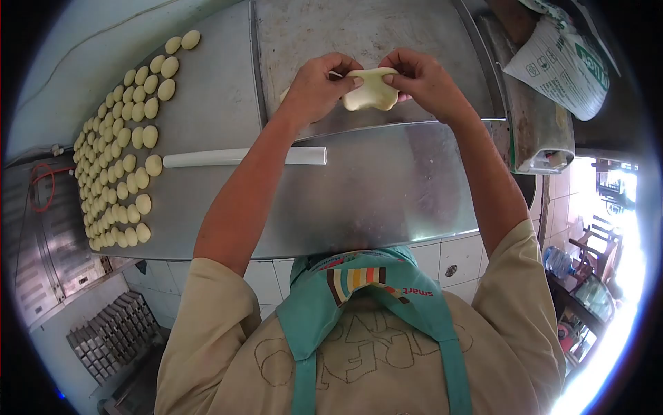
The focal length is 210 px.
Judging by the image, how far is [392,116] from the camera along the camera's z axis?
1.353 ft

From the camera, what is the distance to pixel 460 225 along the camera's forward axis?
40.9cm

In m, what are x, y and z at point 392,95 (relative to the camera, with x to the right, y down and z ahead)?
(0.102, -0.169, 0.292)

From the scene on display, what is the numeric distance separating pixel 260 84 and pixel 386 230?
39.8 centimetres

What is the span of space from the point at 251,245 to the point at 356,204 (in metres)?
0.221

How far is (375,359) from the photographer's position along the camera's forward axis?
17.2 cm

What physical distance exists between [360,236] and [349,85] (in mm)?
289

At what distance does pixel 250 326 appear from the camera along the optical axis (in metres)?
0.253

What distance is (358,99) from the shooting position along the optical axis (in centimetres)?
32.6

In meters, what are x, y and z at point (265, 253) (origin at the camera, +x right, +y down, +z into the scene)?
(-0.140, 0.112, 0.460)

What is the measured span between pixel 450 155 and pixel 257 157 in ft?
1.192

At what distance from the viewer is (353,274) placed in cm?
31.5

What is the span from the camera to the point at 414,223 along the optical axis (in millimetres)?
413

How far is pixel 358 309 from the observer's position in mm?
273

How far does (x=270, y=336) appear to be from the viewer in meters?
0.207

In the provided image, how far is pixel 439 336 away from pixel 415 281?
0.107 meters

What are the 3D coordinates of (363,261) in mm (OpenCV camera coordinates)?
(56, 88, 315)
